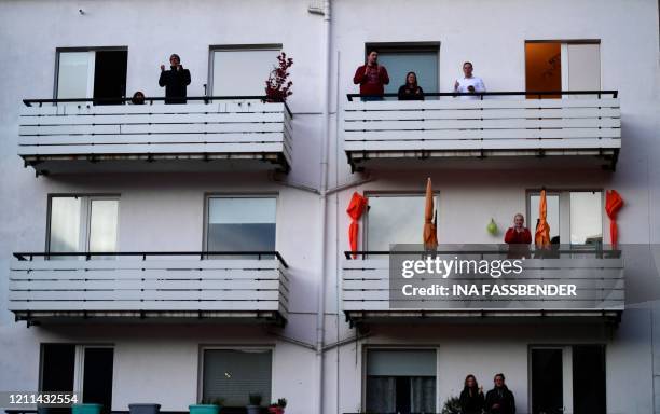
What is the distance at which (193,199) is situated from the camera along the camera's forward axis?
32.2m

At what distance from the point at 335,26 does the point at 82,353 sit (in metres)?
9.69

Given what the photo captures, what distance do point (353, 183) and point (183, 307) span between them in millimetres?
4951

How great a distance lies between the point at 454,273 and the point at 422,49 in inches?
231

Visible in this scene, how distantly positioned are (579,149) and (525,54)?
10.6 feet

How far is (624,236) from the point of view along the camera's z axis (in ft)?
102

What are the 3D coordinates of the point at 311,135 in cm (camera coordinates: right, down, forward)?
(-44, -168, 3231)

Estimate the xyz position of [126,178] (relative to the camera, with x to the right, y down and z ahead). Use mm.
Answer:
(-4793, -674, 32562)

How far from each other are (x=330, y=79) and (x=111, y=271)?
6845 mm

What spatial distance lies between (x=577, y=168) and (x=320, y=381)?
760 cm

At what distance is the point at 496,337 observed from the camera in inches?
1210

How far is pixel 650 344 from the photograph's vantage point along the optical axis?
30.4 meters

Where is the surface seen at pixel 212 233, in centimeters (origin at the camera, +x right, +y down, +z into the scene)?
(-273, 62, 3228)

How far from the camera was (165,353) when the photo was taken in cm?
3134

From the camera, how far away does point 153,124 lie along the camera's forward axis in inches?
1235

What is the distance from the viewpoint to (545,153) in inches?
1206

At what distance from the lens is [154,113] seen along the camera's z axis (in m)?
31.4

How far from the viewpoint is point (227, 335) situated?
103 ft
